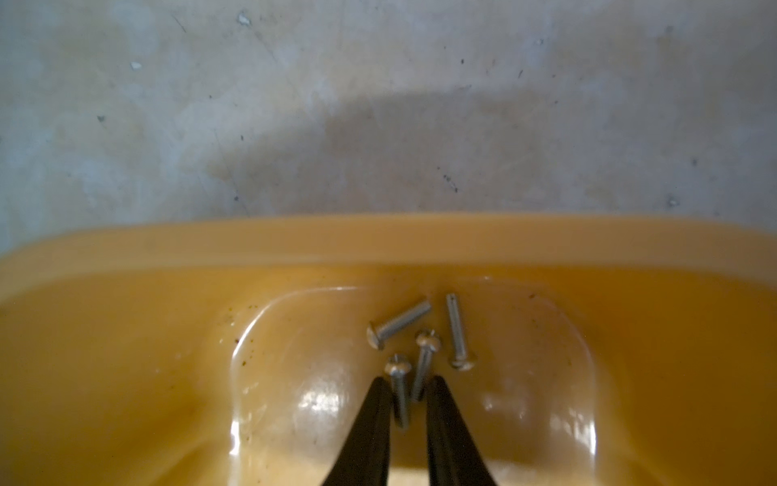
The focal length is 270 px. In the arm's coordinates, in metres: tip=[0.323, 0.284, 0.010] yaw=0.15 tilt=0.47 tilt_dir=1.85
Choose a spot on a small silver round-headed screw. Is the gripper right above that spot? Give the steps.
Small silver round-headed screw: at (398, 368)
Where the gripper would land: (394, 395)
Gap right in the image: about 0.002 m
Gap up in the image: about 0.013 m
Image right, in the arm's axes = (cos(yaw), sin(yaw)) = (cos(0.15), sin(0.15)) = (0.989, 0.149)
Image up, in the arm's axes = (-sin(yaw), cos(yaw)) = (-0.149, 0.989)
Move = gap right * image right + gap up * image up = 0.002 * (0.989, 0.149) + 0.013 * (-0.149, 0.989) = (0.000, 0.013) m
Goal = tip + move = (0.323, 0.284) + (0.000, 0.013) = (0.323, 0.297) m
Length of the move = sqrt(0.000^2 + 0.013^2) = 0.013 m
Lined up (within 0.02 m)? 0.013 < 0.02, so yes
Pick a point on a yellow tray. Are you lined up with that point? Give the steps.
Yellow tray: at (236, 350)
Where the gripper would land: (394, 395)
Gap right in the image: about -0.053 m
Gap up in the image: about 0.015 m
Image right, in the arm's axes = (cos(yaw), sin(yaw)) = (cos(0.15), sin(0.15)) = (0.989, 0.149)
Image up, in the arm's axes = (-sin(yaw), cos(yaw)) = (-0.149, 0.989)
Move = gap right * image right + gap up * image up = -0.053 * (0.989, 0.149) + 0.015 * (-0.149, 0.989) = (-0.055, 0.007) m
Goal = tip + move = (0.323, 0.284) + (-0.055, 0.007) = (0.268, 0.291) m
Length of the move = sqrt((-0.055)^2 + 0.007^2) = 0.055 m
Lined up (within 0.02 m)? 0.055 >= 0.02, so no
